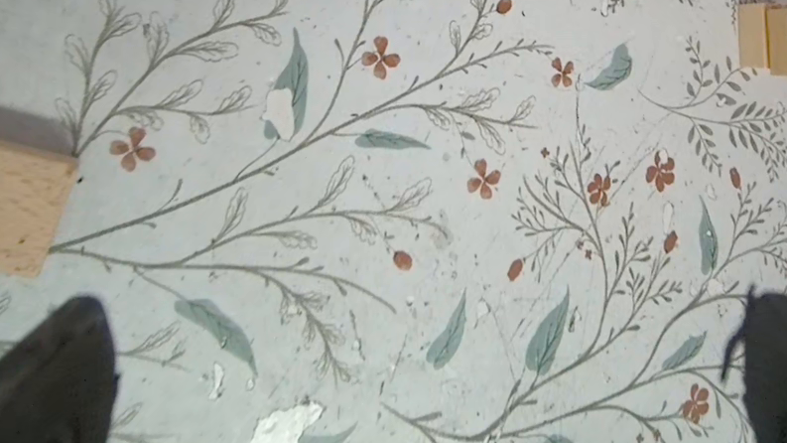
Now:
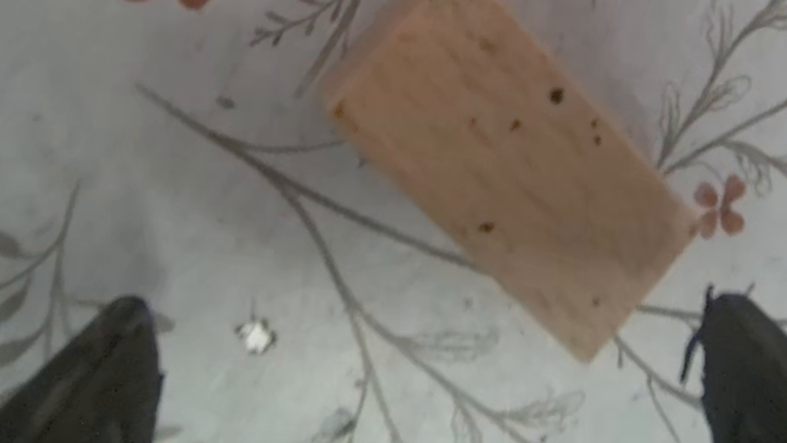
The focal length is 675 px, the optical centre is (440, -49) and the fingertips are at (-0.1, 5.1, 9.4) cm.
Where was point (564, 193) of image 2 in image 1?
out of view
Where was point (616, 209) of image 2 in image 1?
[9, 185]
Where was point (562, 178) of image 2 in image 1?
out of view
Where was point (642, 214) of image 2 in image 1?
[29, 179]
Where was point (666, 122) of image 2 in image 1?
[67, 121]
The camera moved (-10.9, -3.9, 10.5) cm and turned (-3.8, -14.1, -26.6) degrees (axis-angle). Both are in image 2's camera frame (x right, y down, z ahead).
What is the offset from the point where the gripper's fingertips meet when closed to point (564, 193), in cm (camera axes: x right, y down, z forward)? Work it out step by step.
In image 1: out of view, so can't triangulate
Estimated depth ≈ 10.3 cm
Right of the camera ≈ 1.9 cm
Down from the camera ≈ 3.5 cm
From the fingertips = (right, down, depth) - fingertips = (1.9, 3.5, 10.3) - (-0.1, 5.1, 9.4) = (2.0, -1.6, 0.9) cm
Between the fingers? no
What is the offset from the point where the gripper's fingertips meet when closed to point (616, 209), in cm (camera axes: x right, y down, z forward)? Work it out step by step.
In image 1: (9, 185)
Lens distortion: small
Corrected for the turn = (9, 185) rotated by (3.8, 14.1, 26.6) degrees = (174, -41)
Disparity in x = 174 - 616 = -442 px
Pixels from centre = 174 - 440 = -266 px
Depth = (focal length * move right - pixels from centre * move ahead) / disparity = (675 * (-10.9) - (-266) * 10.5) / (-442) = (-7357.5 - (-2793)) / (-442) = -4564.5 / (-442) = 10.3 cm
Right of the camera ≈ 2.7 cm
Down from the camera ≈ 3.7 cm
From the fingertips = (right, down, depth) - fingertips = (2.7, 3.7, 10.3) - (-0.1, 5.1, 9.4) = (2.8, -1.4, 0.9) cm
Between the fingers? maybe
